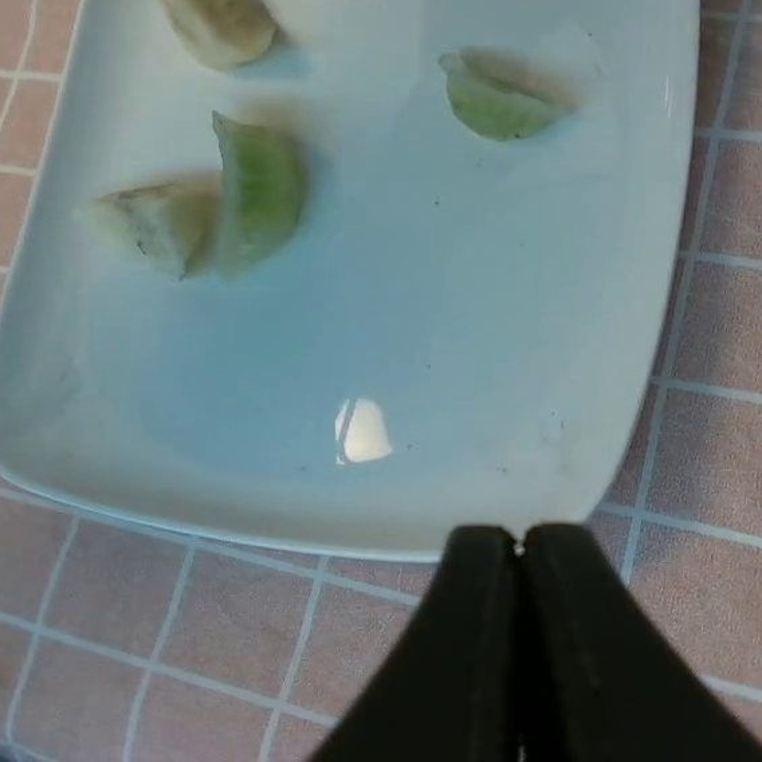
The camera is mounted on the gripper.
### If you measured both the plate seen at (365, 397) and the pale green dumpling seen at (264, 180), which would turn out narrower?
pale green dumpling

### In camera-relative terms, what left/right, up/down and forward/back movement carries the plate seen at (365, 397) to the position of the pale green dumpling seen at (264, 180)? [centimeters] Count right and down and forward as positive.
(-3.5, -7.0, 1.8)

